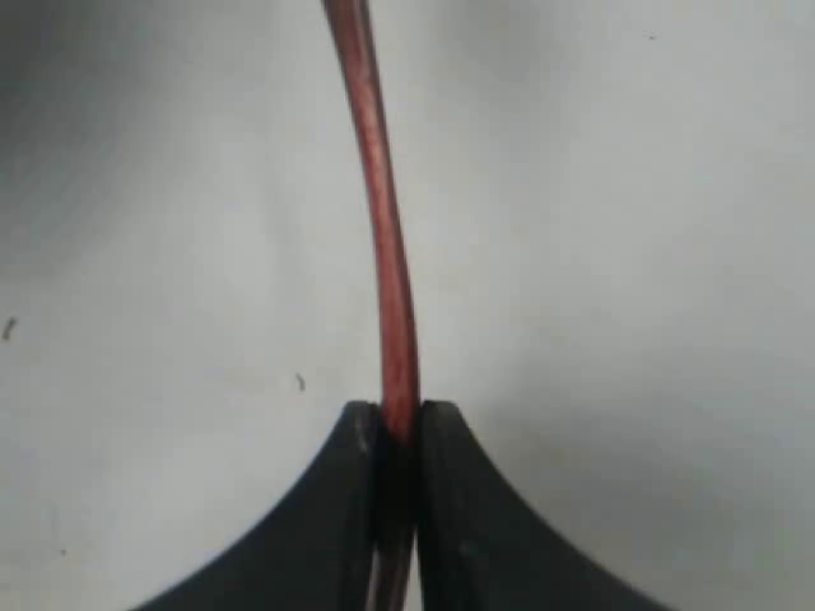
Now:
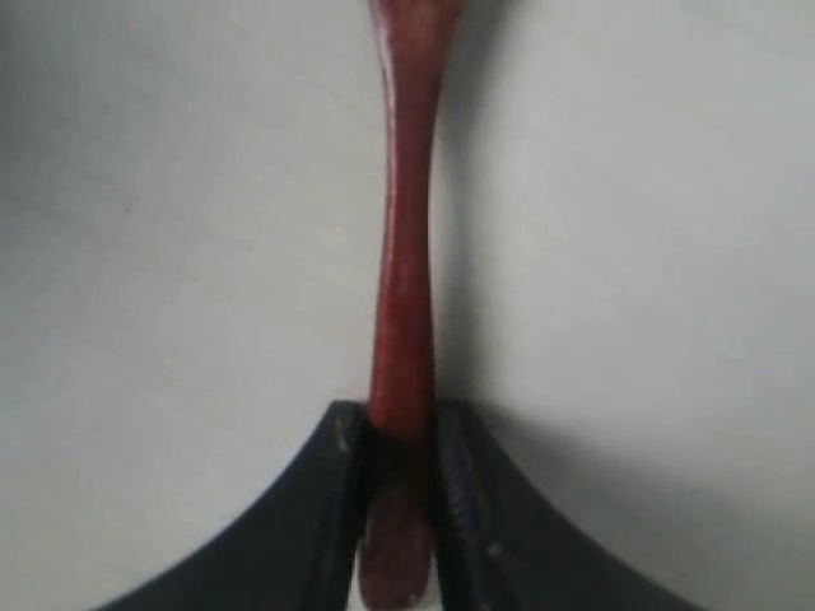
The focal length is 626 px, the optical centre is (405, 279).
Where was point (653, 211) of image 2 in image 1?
[537, 64]
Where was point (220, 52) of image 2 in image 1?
out of view
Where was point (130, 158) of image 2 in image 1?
[203, 46]
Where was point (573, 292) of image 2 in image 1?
[501, 121]
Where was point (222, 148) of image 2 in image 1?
[268, 35]
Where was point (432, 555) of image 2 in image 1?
on the gripper
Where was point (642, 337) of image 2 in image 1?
[544, 147]
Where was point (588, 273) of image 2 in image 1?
[508, 107]
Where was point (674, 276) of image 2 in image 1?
[554, 105]
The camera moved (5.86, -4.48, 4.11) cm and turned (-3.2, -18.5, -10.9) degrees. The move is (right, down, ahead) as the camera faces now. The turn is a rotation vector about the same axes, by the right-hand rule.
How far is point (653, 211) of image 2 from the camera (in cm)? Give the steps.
In image 1: (537, 64)
Lens distortion: small
Corrected for the turn = (537, 64) rotated by (3.2, 18.5, 10.9) degrees = (829, 44)
Shift in x = 829 - 653 = 176 px
Pixels from centre = 829 - 405 = 424 px
Depth = (focal length * move right - pixels from centre * move ahead) / shift = (626 * 5.86 - 424 * 4.11) / 176 = (3668.36 - 1742.64) / 176 = 1925.72 / 176 = 10.9 cm
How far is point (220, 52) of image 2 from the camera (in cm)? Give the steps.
In image 1: out of view, so can't triangulate
Estimated depth ~ 10.3 cm
